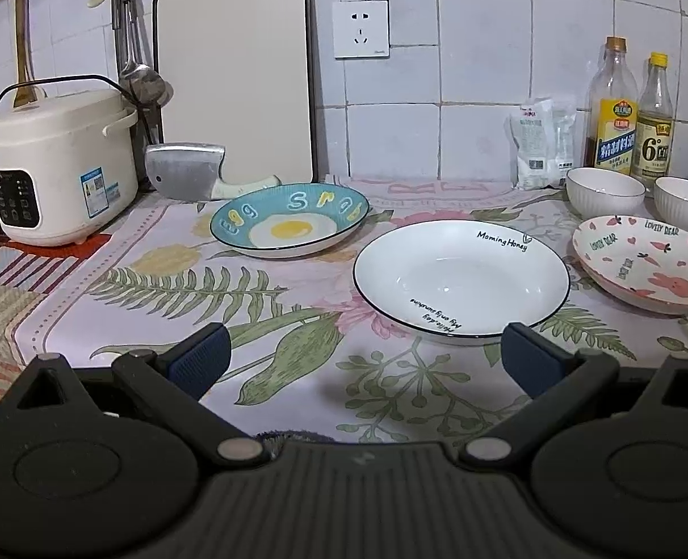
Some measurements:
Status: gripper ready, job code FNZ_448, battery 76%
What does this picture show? It shows a robot gripper facing a kitchen worktop set with patterned plates, bowls, a cleaver, a rice cooker and bottles.
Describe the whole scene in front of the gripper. A kitchen worktop covered with a floral cloth holds several plates and bowls, with a cleaver and a rice cooker towards the left. Two bottles and a white packet stand at the back right against a tiled wall. The black gripper is open along the bottom of the view.
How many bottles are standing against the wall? Two bottles
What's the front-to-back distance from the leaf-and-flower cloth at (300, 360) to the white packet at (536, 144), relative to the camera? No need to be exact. About 10 inches
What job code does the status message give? The job code is FNZ_448.
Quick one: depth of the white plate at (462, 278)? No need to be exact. About 16 inches
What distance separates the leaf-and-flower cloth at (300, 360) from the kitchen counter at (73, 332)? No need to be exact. About 10 inches
